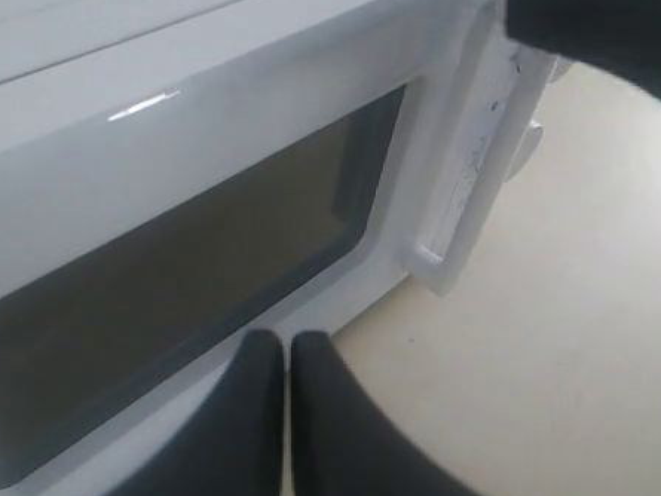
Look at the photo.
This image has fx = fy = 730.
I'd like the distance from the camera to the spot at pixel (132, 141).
20.8cm

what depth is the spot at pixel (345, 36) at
25.1cm

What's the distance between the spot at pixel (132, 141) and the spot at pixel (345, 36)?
8.7cm

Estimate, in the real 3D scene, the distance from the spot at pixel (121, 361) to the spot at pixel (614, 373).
34.0cm

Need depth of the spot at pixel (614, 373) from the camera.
50.0cm

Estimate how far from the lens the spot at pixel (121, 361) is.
30.1cm

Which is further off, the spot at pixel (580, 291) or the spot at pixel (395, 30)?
the spot at pixel (580, 291)

